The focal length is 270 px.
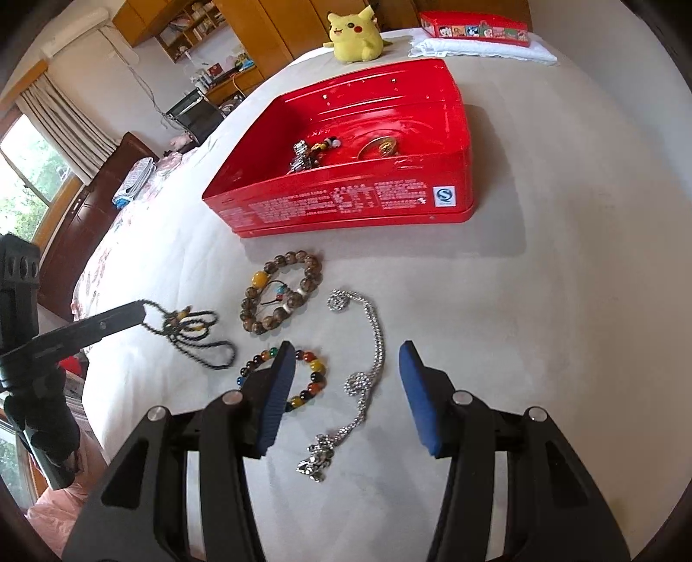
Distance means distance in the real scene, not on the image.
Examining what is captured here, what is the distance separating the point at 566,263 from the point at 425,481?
17.6 cm

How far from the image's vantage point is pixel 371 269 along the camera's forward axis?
0.201m

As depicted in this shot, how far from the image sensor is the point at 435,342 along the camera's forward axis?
159mm

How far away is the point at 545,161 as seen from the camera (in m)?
0.188

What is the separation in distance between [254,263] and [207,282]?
69 millimetres

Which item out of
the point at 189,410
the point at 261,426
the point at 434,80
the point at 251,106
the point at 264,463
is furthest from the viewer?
the point at 251,106

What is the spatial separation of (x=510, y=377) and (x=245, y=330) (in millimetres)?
208

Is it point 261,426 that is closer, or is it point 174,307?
point 261,426

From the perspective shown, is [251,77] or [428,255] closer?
[428,255]

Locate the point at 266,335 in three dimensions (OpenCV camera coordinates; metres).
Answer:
(-0.066, 0.042, 0.207)

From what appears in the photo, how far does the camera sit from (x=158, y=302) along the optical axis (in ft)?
0.970

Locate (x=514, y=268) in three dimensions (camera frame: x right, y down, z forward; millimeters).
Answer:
(118, -10, 160)

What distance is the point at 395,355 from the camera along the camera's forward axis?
0.165 metres

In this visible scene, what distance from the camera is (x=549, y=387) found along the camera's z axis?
117mm

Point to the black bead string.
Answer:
[194, 333]

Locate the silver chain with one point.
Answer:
(358, 383)

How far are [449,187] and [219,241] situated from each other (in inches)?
10.32

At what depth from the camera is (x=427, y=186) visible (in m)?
0.168

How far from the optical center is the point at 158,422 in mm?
58
